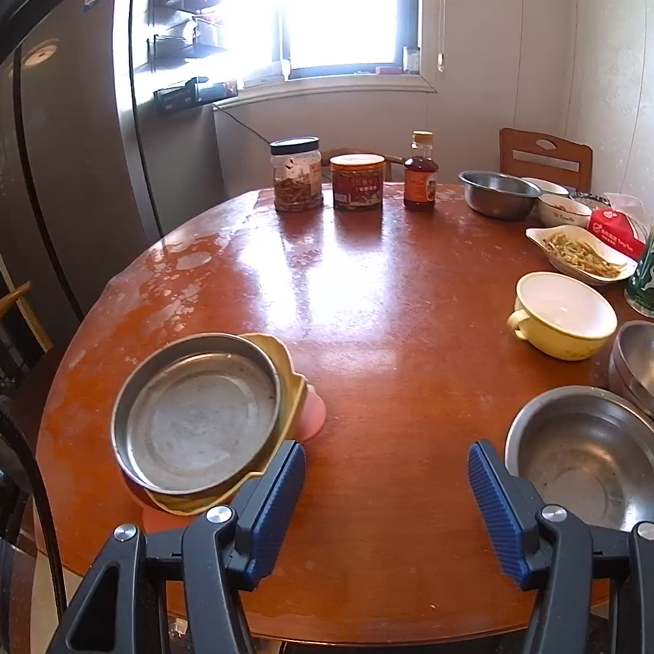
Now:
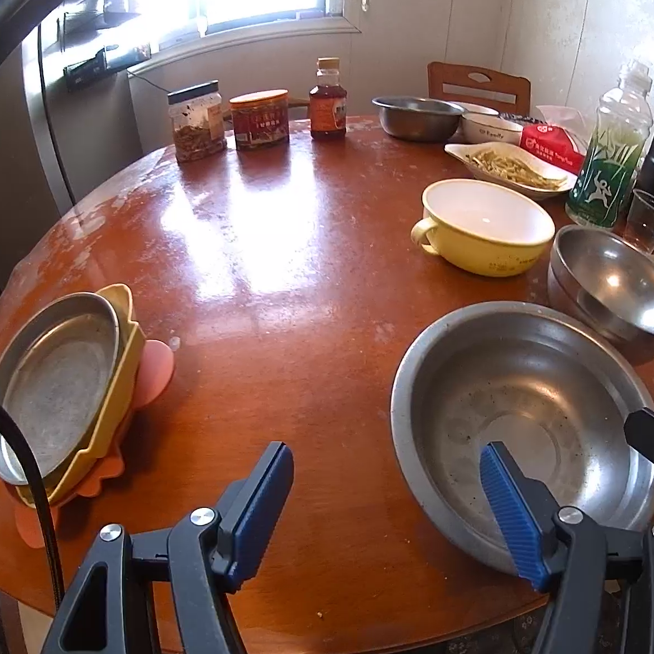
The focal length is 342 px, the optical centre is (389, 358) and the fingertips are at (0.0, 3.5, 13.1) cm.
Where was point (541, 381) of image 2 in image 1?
[598, 446]
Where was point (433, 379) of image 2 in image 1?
[526, 442]
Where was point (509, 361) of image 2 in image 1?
[577, 430]
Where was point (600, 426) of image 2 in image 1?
[638, 481]
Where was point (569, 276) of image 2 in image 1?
[625, 367]
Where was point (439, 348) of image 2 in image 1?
[533, 420]
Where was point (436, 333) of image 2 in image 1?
[533, 409]
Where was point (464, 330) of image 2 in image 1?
[551, 407]
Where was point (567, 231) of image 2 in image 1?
[627, 327]
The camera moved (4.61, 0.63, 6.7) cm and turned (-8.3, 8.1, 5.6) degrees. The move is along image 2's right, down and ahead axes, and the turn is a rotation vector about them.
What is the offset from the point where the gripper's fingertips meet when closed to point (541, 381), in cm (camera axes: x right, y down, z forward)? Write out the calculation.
Match in image 1: (598, 446)
Lens distortion: too large to triangulate
Estimated depth ≈ 19.3 cm
Right of the camera ≈ 9.2 cm
Down from the camera ≈ 1.4 cm
Offset = (right, down, depth) - fingertips = (9.2, 1.4, 19.3) - (0.0, 3.5, 13.1) = (9.2, -2.1, 6.2) cm
Between the fingers? no
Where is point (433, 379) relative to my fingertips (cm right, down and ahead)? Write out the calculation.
Match in image 1: (526, 442)
Lens distortion: too large to triangulate
Estimated depth ≈ 16.7 cm
Right of the camera = (x - centre x) * depth / focal length = (433 - 389) * 16.7 / 342 = 2.1 cm
Down from the camera = (y - centre y) * depth / focal length = (379 - 358) * 16.7 / 342 = 1.0 cm
Offset = (right, down, depth) - fingertips = (2.1, 1.0, 16.7) - (0.0, 3.5, 13.1) = (2.1, -2.5, 3.6) cm
Between the fingers? no
